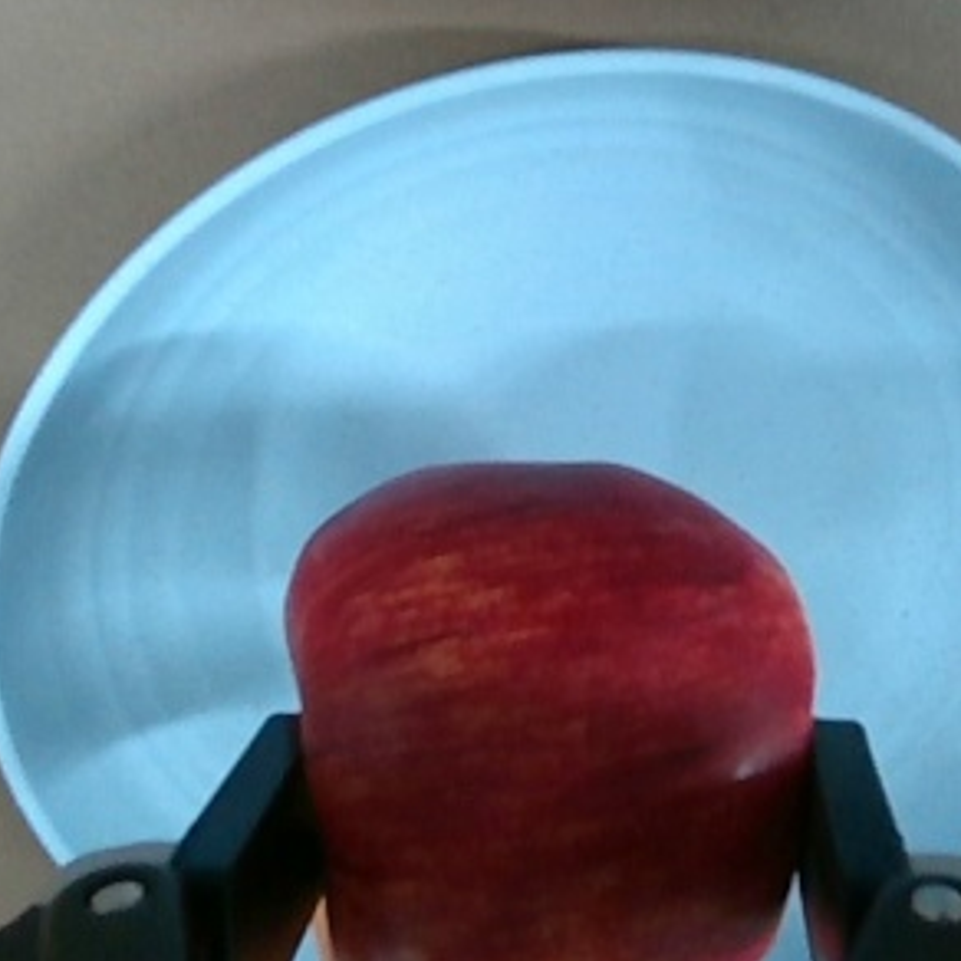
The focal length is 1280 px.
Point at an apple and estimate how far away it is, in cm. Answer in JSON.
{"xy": [554, 663], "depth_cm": 11.8}
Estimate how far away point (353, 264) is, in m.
0.199
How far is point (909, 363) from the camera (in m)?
0.230
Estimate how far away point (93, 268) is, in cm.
20.2
